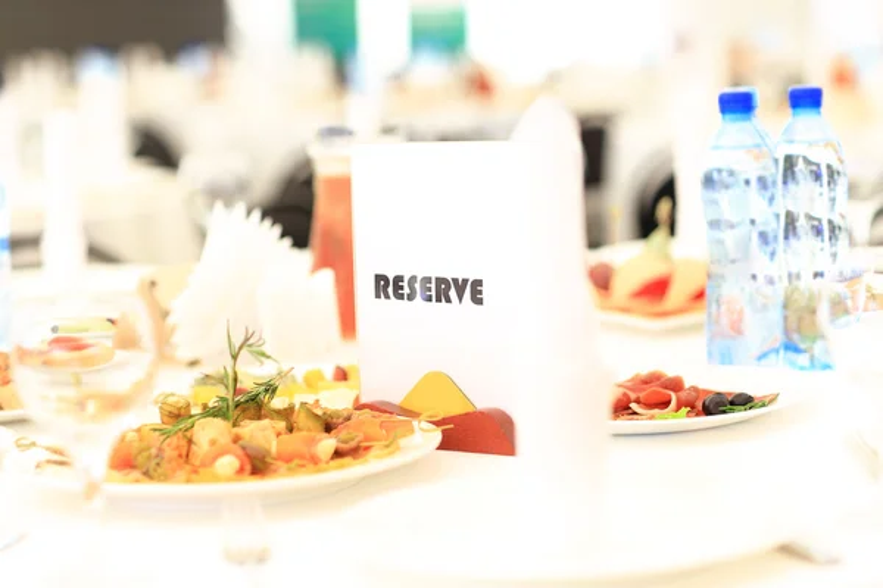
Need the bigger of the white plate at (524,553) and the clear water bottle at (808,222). I'd go with the white plate.
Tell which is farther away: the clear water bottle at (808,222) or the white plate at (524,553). Farther: the clear water bottle
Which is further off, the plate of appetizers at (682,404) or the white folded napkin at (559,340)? It would be the plate of appetizers.
